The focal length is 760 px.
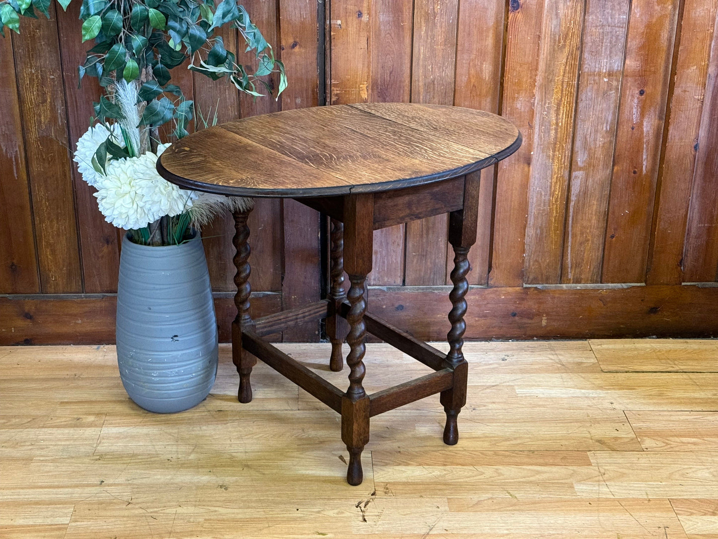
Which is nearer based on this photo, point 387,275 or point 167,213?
point 167,213

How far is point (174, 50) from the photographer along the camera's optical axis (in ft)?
5.71

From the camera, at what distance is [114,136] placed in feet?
5.87

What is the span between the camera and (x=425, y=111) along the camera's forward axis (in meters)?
1.91

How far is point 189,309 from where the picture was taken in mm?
1925

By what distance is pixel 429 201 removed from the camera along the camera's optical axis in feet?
5.34

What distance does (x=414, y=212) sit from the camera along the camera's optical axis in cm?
161

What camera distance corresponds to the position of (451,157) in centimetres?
155

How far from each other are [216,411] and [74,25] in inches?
43.5

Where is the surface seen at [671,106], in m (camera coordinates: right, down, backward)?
(0.91, -0.47, -2.21)

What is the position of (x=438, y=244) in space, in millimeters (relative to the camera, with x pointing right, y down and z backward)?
(239, -75, -2312)

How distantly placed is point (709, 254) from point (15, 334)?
2155 mm

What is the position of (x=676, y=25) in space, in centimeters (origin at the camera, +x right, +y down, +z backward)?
(90, -69, -216)

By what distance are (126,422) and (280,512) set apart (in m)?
0.55

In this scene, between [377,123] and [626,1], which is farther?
[626,1]

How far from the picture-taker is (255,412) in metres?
2.02

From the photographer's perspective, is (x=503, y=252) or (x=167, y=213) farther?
(x=503, y=252)

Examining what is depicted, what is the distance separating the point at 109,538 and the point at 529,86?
1.58 m

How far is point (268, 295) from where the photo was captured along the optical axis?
233 cm

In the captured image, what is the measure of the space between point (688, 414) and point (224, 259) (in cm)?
137

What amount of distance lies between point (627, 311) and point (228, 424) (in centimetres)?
129
